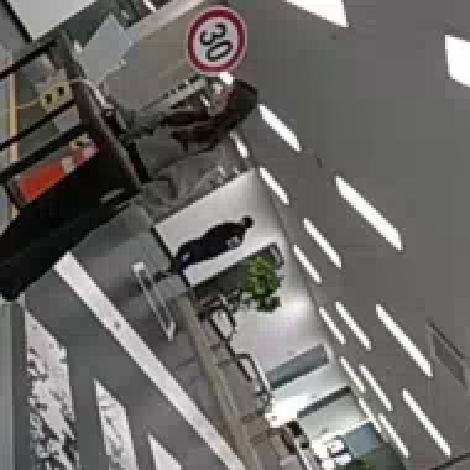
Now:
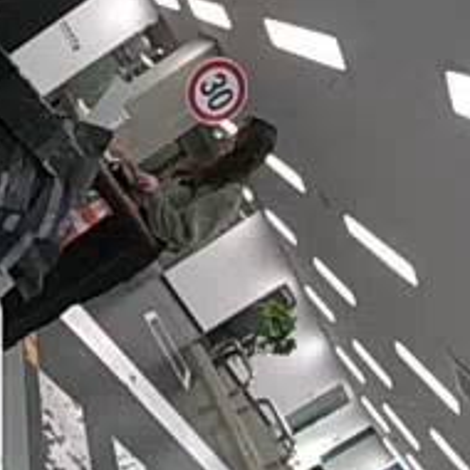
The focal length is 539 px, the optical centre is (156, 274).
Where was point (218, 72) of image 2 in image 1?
[219, 22]
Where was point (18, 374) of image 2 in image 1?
[5, 316]
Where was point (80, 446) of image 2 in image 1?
[62, 385]
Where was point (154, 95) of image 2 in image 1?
[152, 41]
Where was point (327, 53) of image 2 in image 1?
[330, 8]
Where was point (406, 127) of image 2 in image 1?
[403, 90]
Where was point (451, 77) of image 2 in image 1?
[449, 42]
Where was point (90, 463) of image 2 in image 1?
[71, 401]
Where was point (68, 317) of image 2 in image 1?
[56, 262]
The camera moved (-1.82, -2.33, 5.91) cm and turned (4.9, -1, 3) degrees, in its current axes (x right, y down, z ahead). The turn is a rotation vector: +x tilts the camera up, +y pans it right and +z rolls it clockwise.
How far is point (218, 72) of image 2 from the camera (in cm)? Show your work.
In image 1: (219, 22)
Lens distortion: small
Without the rotation = (219, 22) rotated by (-4.9, 1, -3) degrees = (214, 73)
Shift in x = 214 - 218 = -4 px, too small to triangulate
Estimated depth ≈ 365.4 cm
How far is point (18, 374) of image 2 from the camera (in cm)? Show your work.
In image 1: (5, 316)
Lens distortion: small
Without the rotation = (5, 316) rotated by (-4.9, 1, -3) degrees = (17, 370)
Shift in y = 370 - 374 = -4 px, too small to triangulate
Estimated depth ≈ 262.8 cm
